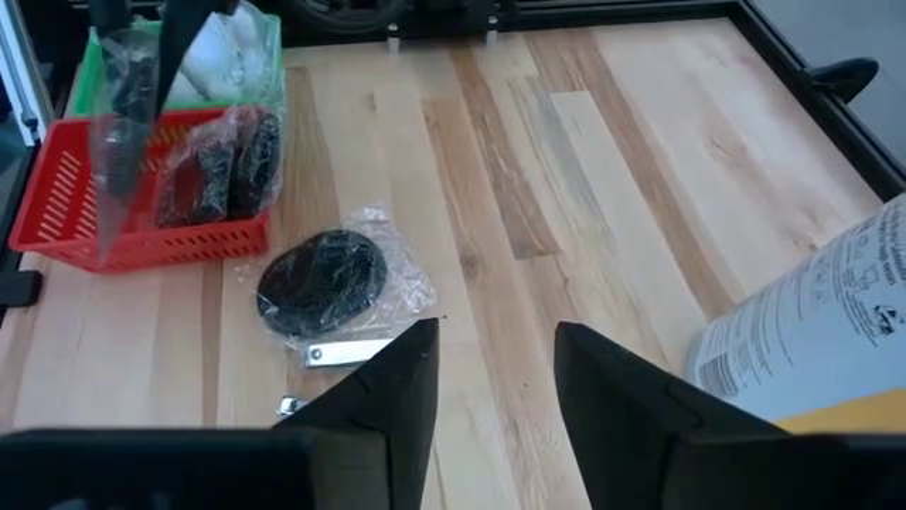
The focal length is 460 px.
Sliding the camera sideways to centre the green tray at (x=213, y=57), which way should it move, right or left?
Left.

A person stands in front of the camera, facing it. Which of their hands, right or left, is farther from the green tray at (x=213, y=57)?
Left.

